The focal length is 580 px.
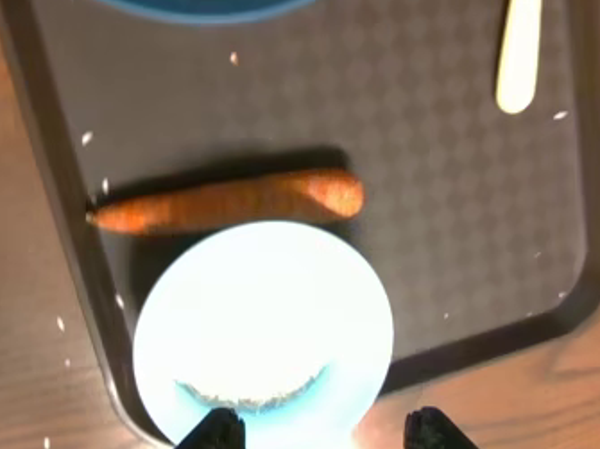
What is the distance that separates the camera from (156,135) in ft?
0.927

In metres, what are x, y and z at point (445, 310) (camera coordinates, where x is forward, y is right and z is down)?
(0.337, 0.085, 0.050)

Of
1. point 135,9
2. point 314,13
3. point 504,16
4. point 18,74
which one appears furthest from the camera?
point 504,16

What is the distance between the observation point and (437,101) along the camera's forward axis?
312 mm

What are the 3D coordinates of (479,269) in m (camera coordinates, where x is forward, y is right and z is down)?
(0.337, 0.105, 0.026)

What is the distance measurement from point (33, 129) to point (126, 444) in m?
0.167

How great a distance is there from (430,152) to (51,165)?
0.192 meters

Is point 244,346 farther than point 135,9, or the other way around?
point 244,346

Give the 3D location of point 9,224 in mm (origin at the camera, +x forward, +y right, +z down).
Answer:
(275, -135, 0)

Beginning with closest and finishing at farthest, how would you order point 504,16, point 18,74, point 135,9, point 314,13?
point 135,9 → point 18,74 → point 314,13 → point 504,16

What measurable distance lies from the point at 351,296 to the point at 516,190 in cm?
12.4

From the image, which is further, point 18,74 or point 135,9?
point 18,74

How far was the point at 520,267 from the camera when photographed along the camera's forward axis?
0.344 metres

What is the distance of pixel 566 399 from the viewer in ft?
1.228

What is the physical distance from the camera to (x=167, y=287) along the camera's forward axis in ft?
0.844

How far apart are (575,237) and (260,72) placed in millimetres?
213

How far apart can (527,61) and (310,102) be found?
121 mm

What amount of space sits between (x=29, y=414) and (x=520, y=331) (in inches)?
10.88

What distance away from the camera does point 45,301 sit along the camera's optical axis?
286 mm

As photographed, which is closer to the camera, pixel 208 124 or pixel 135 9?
pixel 135 9

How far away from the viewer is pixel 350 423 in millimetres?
287

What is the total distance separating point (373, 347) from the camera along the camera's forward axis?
28.5 cm

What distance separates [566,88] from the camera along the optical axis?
0.327 metres
